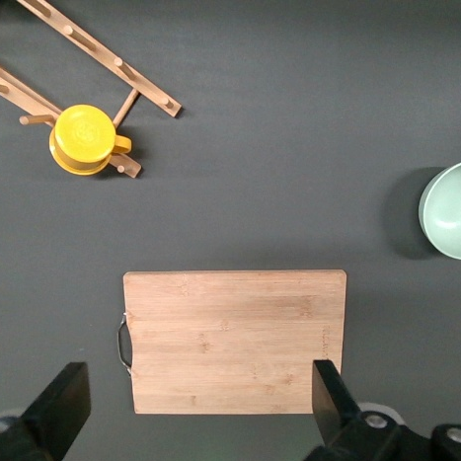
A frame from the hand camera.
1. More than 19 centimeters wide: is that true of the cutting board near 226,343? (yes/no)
Yes
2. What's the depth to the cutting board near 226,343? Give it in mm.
About 591 millimeters
